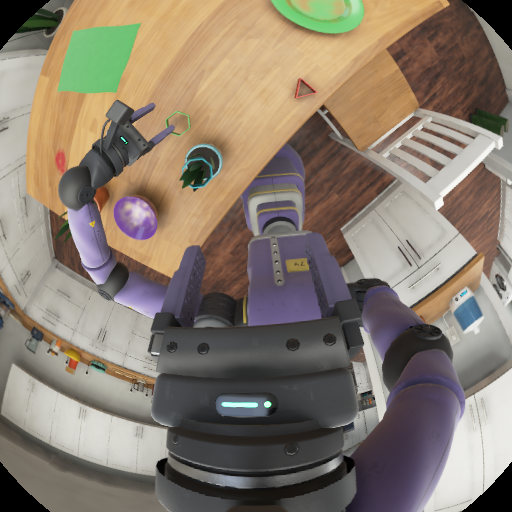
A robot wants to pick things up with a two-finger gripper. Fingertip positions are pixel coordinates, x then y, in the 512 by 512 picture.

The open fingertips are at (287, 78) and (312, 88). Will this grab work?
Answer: No

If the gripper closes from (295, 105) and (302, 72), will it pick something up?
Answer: Yes

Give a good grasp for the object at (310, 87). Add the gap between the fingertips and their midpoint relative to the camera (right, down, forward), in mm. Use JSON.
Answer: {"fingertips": [[292, 81], [318, 94]], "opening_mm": 68, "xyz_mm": [110, -375, 319]}

